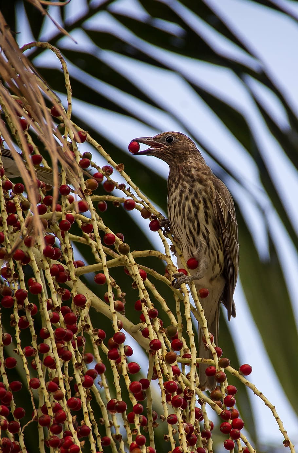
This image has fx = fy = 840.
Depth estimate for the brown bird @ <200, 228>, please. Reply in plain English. The camera's distance to the brown bird @ <200, 228> comes out to 82.1 cm.
